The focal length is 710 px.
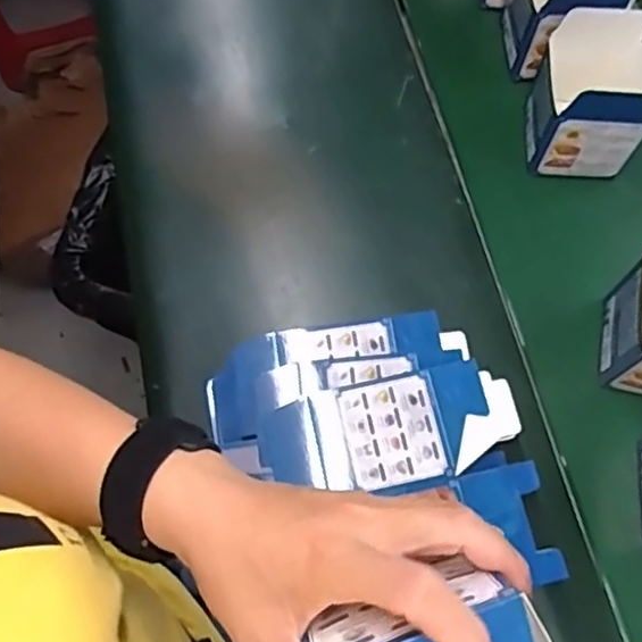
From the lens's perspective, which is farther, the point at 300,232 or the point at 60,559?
the point at 300,232

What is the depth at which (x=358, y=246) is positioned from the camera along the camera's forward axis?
0.635 meters

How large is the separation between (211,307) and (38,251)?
0.761 metres

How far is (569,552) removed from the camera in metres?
0.561

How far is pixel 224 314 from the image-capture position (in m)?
0.634

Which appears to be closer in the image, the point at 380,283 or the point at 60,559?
the point at 60,559

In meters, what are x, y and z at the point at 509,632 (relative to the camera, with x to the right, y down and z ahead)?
(0.066, 0.109, 0.259)

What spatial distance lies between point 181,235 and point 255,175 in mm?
91

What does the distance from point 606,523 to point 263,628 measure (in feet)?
1.293

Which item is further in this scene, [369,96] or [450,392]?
[369,96]

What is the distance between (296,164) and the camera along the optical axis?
676mm

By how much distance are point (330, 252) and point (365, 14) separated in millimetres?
264

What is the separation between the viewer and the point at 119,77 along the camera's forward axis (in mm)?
732

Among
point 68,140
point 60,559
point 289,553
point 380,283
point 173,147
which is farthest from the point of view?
point 68,140

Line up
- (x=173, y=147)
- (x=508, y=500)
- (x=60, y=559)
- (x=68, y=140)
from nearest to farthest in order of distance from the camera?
(x=60, y=559) < (x=508, y=500) < (x=173, y=147) < (x=68, y=140)

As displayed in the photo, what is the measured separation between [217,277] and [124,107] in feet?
0.756

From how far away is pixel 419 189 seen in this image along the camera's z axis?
643 millimetres

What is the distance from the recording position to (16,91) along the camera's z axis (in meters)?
1.514

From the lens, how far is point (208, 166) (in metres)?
0.689

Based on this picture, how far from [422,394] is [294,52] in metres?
0.396

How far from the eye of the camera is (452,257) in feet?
2.017

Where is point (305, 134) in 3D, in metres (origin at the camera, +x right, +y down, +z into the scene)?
(-0.016, -0.183, 0.686)

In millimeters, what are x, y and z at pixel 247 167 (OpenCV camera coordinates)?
(-72, -149, 683)
